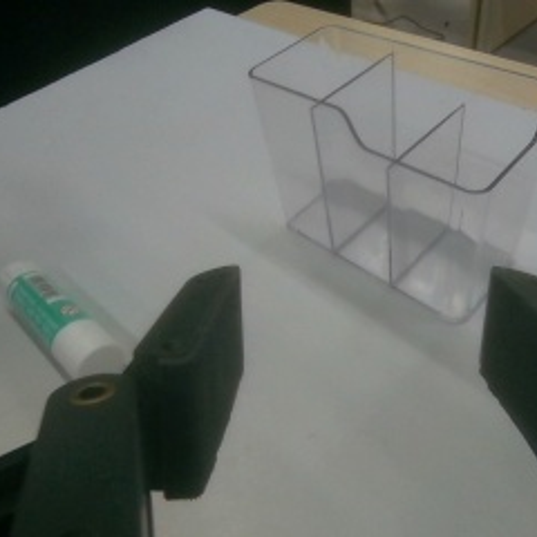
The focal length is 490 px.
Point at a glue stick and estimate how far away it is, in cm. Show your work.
Position in the image: (88, 352)
Edges: (41, 341), (77, 305)
Span in pixels = √((77 − 41)² + (341 − 305)²) = 51 px
Actual span ≈ 2.4 cm
Depth = focal length × actual span / span in pixels = 490 × 2.4 / 51 = 23.1 cm
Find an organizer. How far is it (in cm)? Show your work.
Position in the image: (403, 126)
Edges: (268, 139), (527, 207)
Span in pixels = √((527 − 268)² + (207 − 139)²) = 268 px
Actual span ≈ 13.2 cm
Depth = focal length × actual span / span in pixels = 490 × 13.2 / 268 = 24.1 cm
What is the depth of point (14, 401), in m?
0.245
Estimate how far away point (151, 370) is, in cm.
6.9
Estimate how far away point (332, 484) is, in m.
0.201
